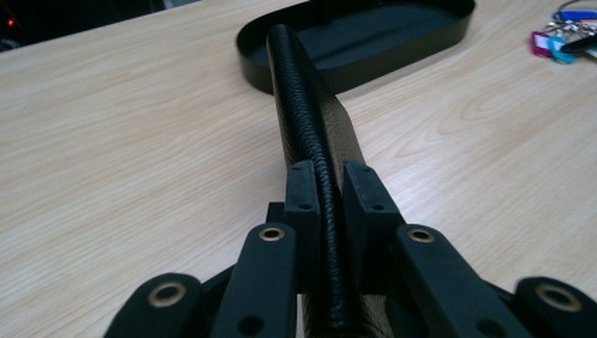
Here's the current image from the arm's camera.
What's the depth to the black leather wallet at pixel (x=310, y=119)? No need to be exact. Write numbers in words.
fifteen centimetres
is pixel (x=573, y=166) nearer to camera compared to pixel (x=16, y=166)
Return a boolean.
true
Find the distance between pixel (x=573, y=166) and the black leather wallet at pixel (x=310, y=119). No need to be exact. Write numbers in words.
twenty centimetres
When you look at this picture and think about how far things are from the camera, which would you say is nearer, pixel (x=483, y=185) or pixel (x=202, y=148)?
pixel (x=483, y=185)
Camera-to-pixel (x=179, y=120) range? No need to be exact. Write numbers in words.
twenty-nine centimetres
